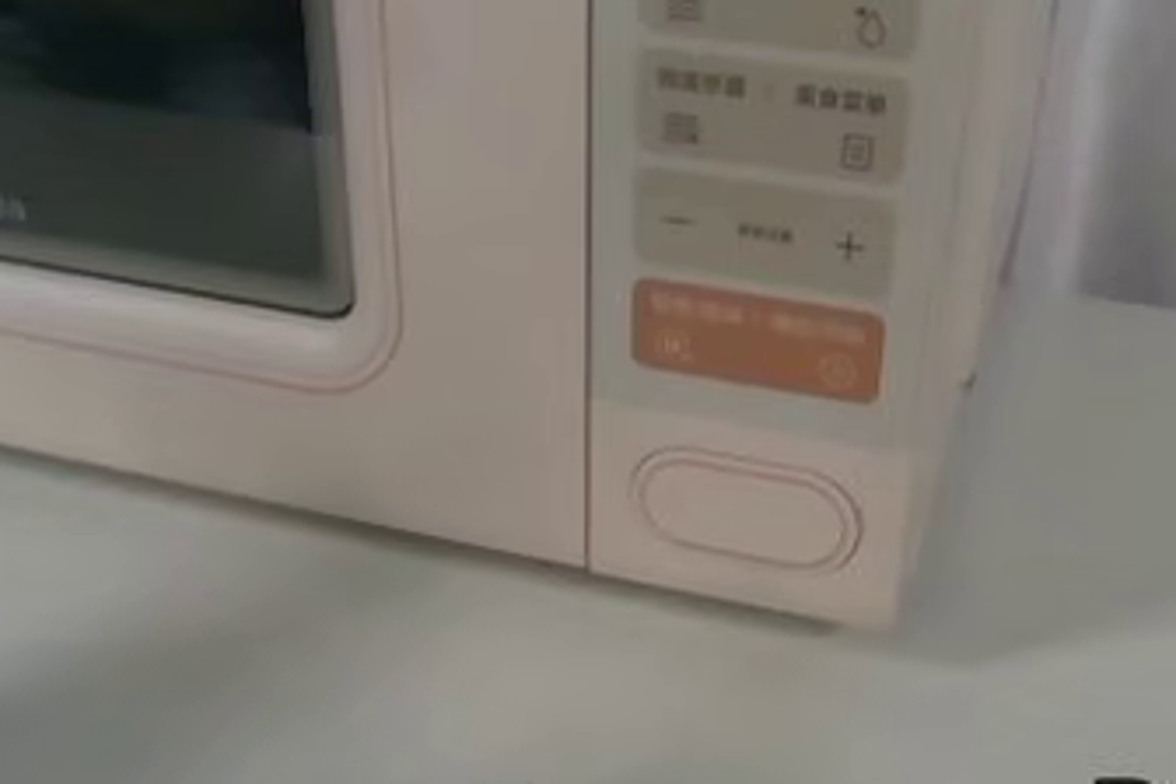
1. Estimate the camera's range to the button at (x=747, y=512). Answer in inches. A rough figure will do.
That's 13 inches.
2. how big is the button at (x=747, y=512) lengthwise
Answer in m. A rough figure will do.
Maybe 0.06 metres.
